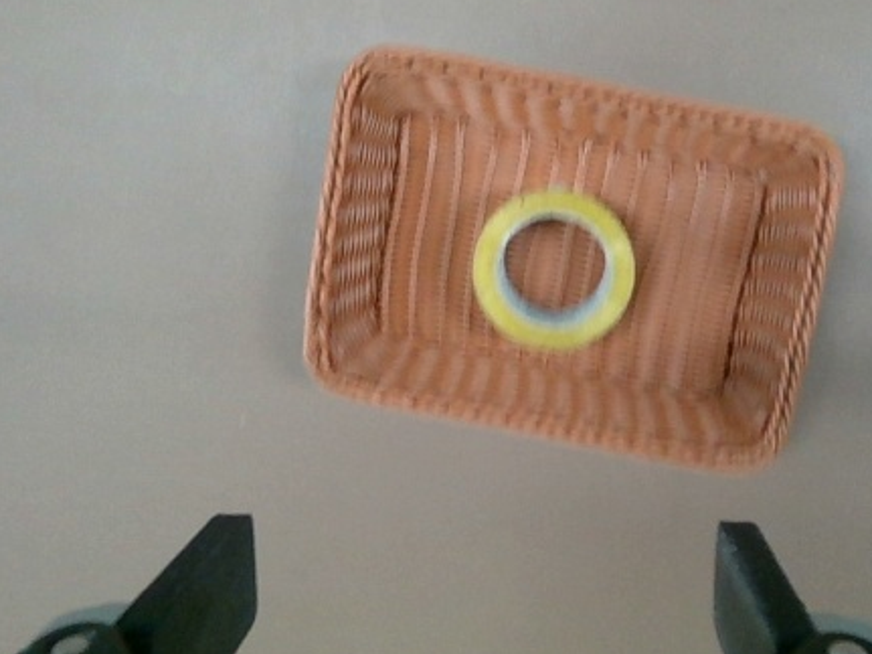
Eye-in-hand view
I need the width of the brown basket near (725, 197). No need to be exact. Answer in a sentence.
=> The physical width of the brown basket near (725, 197) comes out to 24 cm.
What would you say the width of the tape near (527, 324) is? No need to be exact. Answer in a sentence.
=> Width-wise, the tape near (527, 324) comes in at 12 cm.
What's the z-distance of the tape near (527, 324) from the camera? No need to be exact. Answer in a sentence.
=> Measured from the camera, the tape near (527, 324) is 58 cm away.
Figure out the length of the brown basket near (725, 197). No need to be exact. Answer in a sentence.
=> Measured end to end, the brown basket near (725, 197) is approximately 34 cm.
